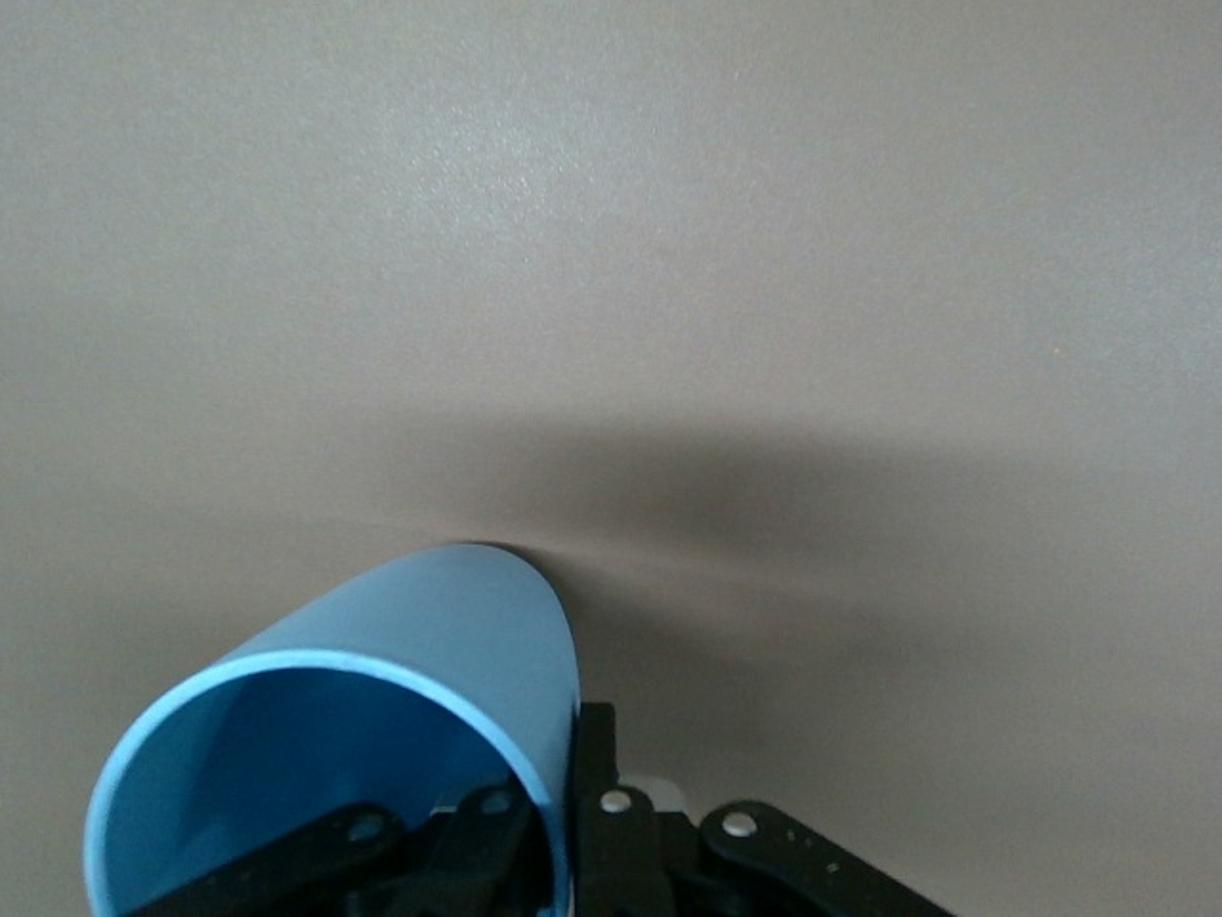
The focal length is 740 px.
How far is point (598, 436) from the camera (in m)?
0.209
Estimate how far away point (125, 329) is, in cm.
20.1
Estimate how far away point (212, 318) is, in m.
0.201
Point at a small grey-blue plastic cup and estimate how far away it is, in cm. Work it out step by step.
Pixel: (417, 686)
Opposite edges: (128, 730), (569, 730)
Apparent size = 569 - 128 = 441 px
Physical size ~ 7.3 cm
Distance from the camera = focal length * physical size / apparent size = 740 * 7.3 / 441 = 12.2 cm
